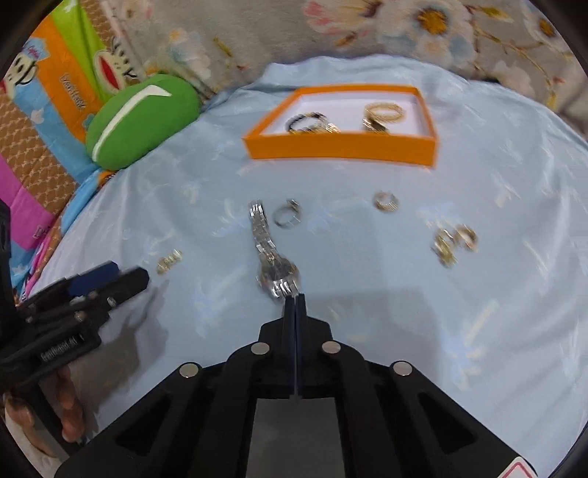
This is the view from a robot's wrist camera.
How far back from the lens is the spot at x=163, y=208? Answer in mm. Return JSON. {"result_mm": 240}
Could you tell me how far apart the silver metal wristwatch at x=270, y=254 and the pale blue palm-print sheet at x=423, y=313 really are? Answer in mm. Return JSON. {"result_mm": 104}
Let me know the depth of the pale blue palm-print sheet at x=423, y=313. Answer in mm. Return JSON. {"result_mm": 107}
